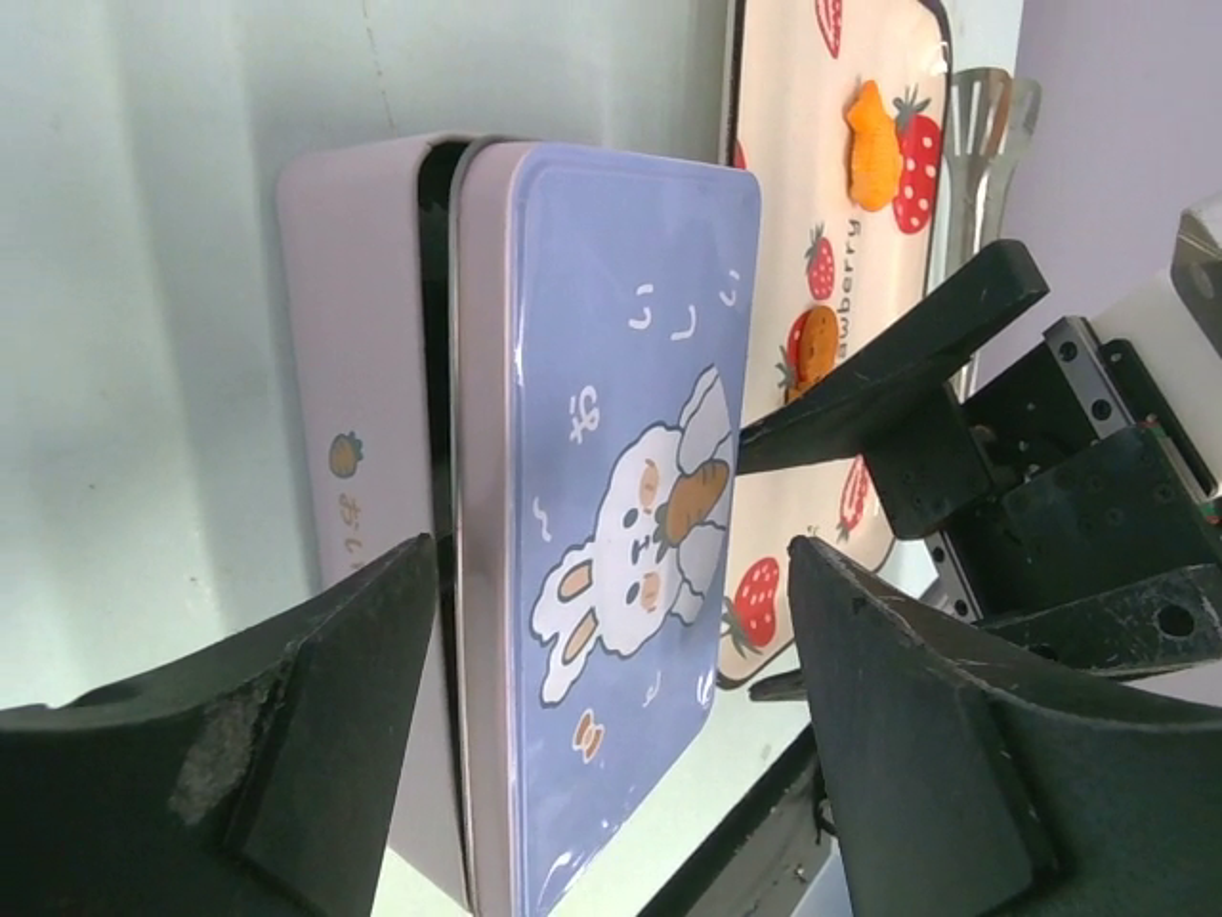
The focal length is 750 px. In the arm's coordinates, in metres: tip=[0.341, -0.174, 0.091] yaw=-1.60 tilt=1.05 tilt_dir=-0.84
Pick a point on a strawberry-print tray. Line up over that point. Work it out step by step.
Strawberry-print tray: at (842, 266)
Where the gripper would land: (540, 534)
Error right in the image ≈ 0.305 m
Error up in the image ≈ 0.060 m
Image right, in the arm's axes = (cos(yaw), sin(yaw)) = (cos(-1.60), sin(-1.60)) = (-0.029, -1.000)
Image up, in the arm's axes = (-sin(yaw), cos(yaw)) = (1.000, -0.029)
Move = error right × image right + error up × image up = 0.305 × (-0.029, -1.000) + 0.060 × (1.000, -0.029) = (0.051, -0.307) m
Target = tip + move = (0.341, -0.174) + (0.051, -0.307) = (0.392, -0.481) m
Length of the move = √(0.051² + (-0.307)²) = 0.311 m
Lined up already (within 0.02 m)? 0.311 ≥ 0.02, so no
